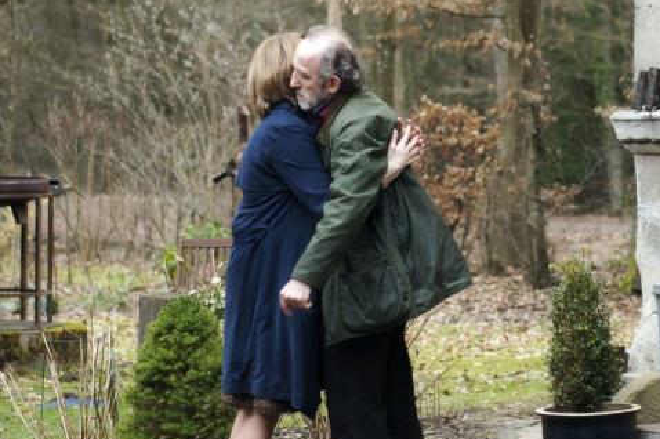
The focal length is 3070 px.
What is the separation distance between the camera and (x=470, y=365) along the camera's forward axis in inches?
825

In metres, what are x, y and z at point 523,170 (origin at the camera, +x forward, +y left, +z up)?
(30.39, -1.92, 0.48)

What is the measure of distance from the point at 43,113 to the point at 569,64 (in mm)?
8714

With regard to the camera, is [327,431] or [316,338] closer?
[316,338]

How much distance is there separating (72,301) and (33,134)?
624 inches

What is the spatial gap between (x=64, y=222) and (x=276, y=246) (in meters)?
24.8

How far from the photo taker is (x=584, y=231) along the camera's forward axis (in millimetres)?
45399

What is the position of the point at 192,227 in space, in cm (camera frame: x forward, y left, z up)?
(2609, 116, -6)

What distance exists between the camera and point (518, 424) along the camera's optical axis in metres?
16.2

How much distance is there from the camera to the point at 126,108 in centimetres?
3790

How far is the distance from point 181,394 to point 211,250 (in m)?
9.96

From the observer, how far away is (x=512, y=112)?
3027cm

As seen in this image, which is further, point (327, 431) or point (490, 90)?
point (490, 90)

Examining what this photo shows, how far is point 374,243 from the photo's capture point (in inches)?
393

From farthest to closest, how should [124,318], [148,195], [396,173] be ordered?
[148,195], [124,318], [396,173]

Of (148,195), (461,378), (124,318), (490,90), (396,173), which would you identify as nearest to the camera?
(396,173)

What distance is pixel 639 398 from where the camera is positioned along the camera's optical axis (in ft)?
40.8

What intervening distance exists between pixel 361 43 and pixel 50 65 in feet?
15.2

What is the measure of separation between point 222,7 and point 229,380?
2618cm

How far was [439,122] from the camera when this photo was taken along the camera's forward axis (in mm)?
30236

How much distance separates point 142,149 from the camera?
32.5 metres

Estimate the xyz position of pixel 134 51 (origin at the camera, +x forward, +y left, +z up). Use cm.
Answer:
(3670, 233, 200)

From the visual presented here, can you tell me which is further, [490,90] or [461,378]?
[490,90]
